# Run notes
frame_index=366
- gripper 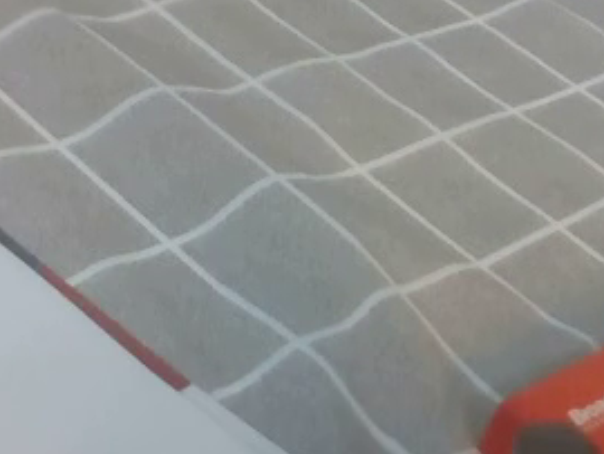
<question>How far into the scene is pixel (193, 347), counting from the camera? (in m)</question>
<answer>0.312 m.</answer>
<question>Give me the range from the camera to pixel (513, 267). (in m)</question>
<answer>It's roughly 0.373 m from the lens.</answer>
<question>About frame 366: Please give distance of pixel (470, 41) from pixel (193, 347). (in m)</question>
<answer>That's roughly 0.207 m.</answer>
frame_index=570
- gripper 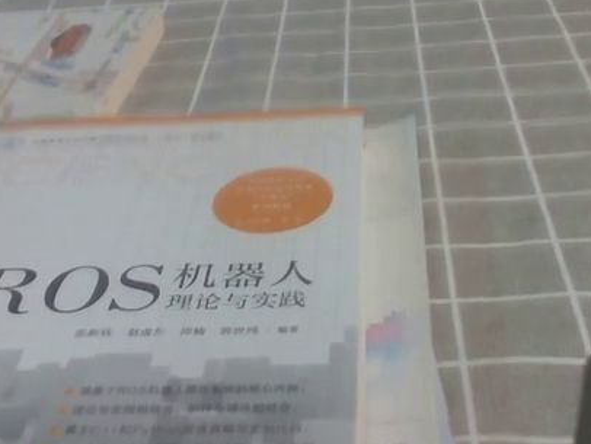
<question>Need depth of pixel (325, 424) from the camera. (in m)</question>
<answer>Roughly 0.268 m from the viewpoint.</answer>
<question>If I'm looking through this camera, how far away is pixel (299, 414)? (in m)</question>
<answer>About 0.272 m from the camera.</answer>
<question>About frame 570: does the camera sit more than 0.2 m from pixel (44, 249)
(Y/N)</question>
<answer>Y</answer>
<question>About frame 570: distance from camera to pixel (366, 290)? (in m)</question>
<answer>Depth: 0.354 m.</answer>
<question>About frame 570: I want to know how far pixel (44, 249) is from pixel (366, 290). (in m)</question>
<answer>Close to 0.132 m.</answer>
